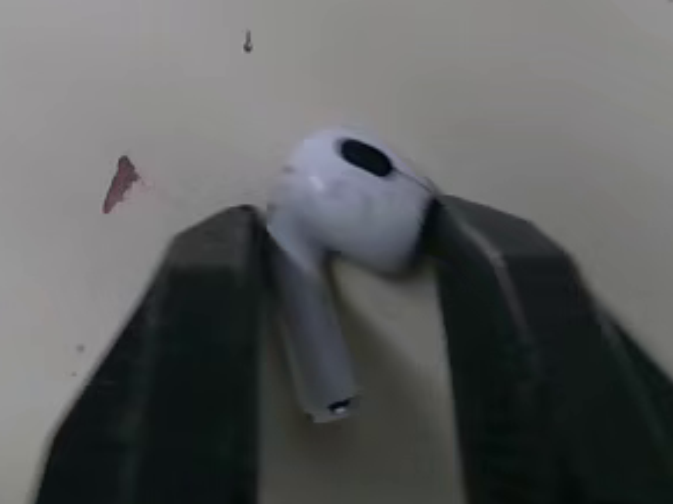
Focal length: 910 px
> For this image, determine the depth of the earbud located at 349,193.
9.7 cm
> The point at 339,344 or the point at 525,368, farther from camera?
the point at 339,344
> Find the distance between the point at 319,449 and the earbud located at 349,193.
2.9 cm
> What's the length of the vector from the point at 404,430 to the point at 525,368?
3.6 cm
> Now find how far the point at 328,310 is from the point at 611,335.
3.6 cm
